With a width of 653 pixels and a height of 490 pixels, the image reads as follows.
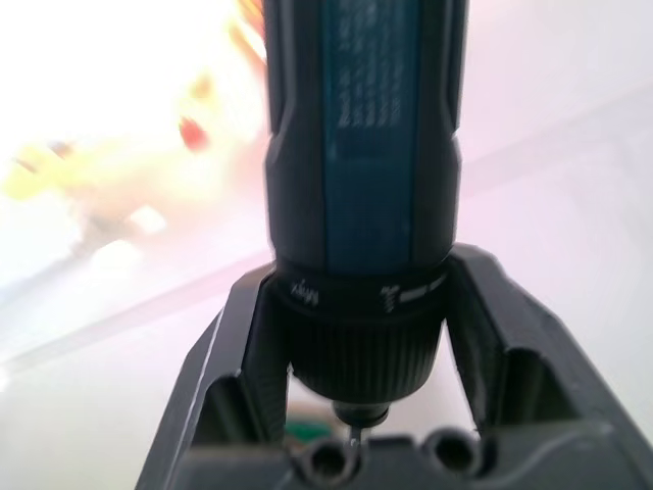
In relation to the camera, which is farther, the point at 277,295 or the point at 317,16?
the point at 277,295

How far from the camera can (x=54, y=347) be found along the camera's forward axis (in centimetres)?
37.4

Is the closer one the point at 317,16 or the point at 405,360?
the point at 317,16

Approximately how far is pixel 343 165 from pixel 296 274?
0.075ft

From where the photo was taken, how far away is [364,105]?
6.0 cm

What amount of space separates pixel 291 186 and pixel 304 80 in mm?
17

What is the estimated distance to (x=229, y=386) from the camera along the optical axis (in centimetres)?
6.1

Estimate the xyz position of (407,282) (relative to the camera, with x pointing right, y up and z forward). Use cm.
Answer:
(1.4, -0.7, 7.1)

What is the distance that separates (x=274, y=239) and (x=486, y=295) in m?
0.040

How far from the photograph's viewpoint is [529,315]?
64mm

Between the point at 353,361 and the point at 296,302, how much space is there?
1.6 centimetres

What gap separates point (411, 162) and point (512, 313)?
0.096 feet

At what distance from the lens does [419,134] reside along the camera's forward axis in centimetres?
6.2

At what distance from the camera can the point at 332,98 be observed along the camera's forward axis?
61 mm

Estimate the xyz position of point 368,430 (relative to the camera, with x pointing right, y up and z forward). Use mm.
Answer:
(10, -46, 97)

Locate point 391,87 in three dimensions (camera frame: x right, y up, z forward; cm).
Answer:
(0.9, 2.4, 6.0)

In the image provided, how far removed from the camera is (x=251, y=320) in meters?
0.069

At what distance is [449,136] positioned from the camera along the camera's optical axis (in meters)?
0.065

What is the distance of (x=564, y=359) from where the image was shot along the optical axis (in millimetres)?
60

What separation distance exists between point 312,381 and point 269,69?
63mm

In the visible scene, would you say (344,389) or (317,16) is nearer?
(317,16)
